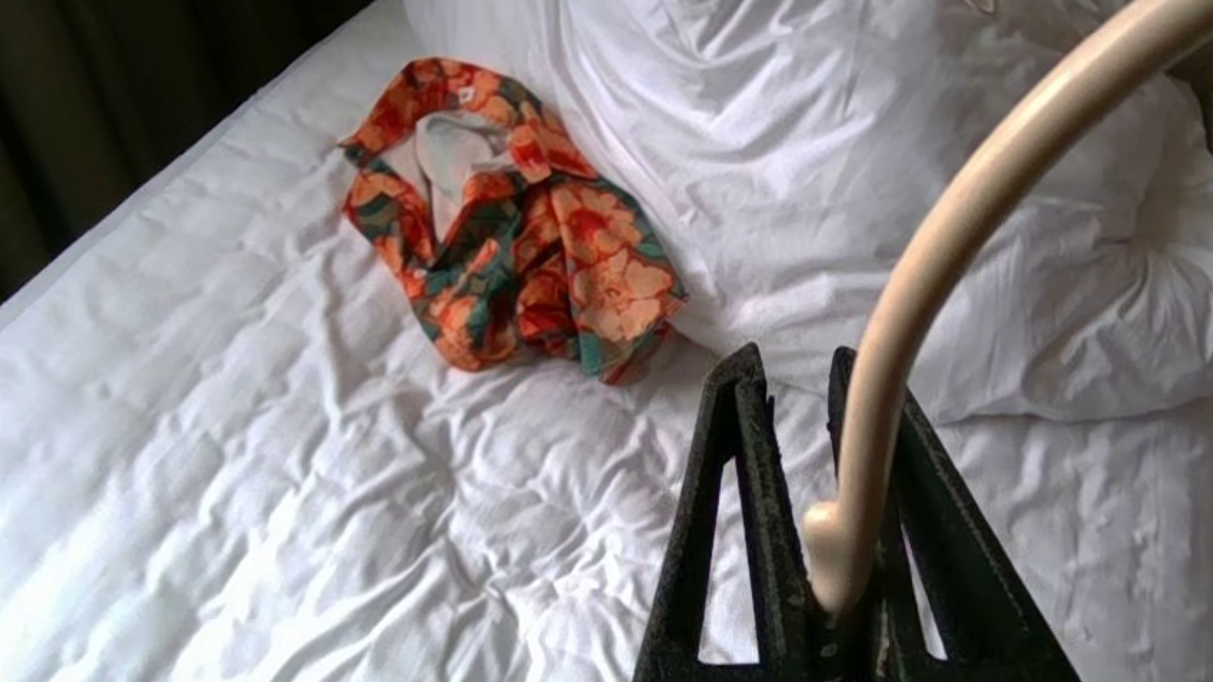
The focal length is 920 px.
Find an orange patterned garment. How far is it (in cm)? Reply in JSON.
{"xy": [541, 276], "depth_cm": 85.2}
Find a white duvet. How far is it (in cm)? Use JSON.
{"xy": [187, 511], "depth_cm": 73.8}
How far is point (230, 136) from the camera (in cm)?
100.8
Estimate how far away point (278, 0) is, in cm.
173.3
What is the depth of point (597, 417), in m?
0.876
